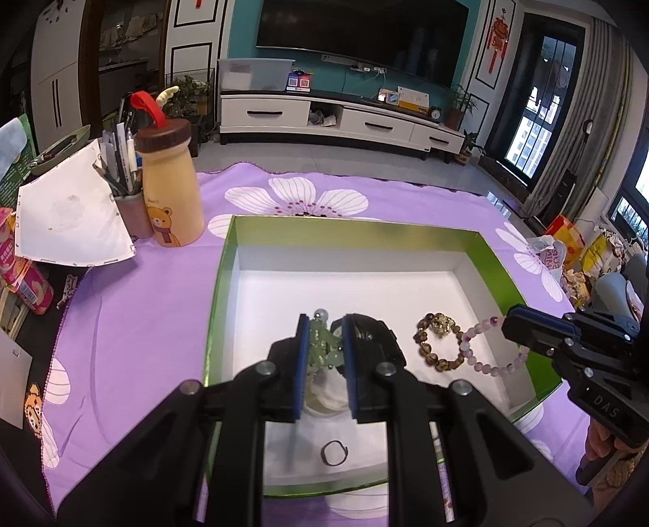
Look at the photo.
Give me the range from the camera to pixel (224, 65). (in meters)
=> 1.122 m, roughly.
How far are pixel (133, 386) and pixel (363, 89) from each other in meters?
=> It comes to 2.196 m.
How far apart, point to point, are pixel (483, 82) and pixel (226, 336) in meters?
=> roughly 2.868 m
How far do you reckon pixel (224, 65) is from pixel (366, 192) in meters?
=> Roughly 1.478 m in a straight line.
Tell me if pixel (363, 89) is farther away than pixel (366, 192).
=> yep
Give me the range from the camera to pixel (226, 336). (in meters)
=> Maybe 0.167 m.
